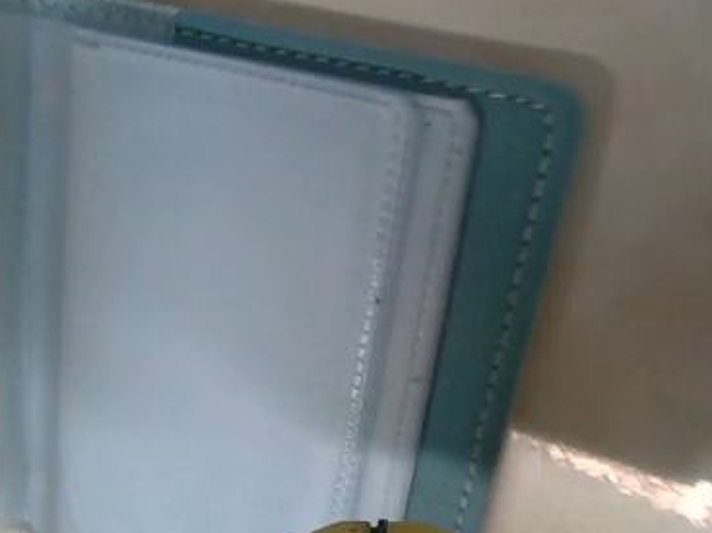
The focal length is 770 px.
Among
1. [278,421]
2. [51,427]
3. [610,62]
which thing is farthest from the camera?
[51,427]

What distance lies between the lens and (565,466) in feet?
0.357

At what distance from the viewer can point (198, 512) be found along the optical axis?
0.414 ft

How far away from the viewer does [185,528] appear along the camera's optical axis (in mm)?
129

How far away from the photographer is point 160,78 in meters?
0.108

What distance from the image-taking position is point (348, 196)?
10.1cm

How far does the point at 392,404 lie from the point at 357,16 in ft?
0.175

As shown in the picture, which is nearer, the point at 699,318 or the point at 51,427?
the point at 699,318

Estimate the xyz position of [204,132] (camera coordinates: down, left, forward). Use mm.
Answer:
(-19, 21, 107)

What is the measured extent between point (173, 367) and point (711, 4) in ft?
0.293

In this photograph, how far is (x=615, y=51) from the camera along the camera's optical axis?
0.302 ft

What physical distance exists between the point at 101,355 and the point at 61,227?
0.84 inches

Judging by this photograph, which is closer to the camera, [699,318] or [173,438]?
[699,318]

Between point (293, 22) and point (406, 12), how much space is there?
0.054 feet

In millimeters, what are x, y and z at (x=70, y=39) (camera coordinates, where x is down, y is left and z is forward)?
(-33, 42, 113)

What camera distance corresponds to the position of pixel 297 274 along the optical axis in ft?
0.350

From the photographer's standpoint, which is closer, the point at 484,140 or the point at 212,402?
the point at 484,140

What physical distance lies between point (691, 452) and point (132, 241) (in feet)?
0.280

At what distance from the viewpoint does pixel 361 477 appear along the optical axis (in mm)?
111

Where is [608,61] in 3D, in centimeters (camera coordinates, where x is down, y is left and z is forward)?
(-2.5, -3.1, 9.3)

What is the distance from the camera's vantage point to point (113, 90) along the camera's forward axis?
11.1 cm

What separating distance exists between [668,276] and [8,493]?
12.4 cm

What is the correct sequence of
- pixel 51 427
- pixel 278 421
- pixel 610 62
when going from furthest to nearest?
pixel 51 427, pixel 278 421, pixel 610 62
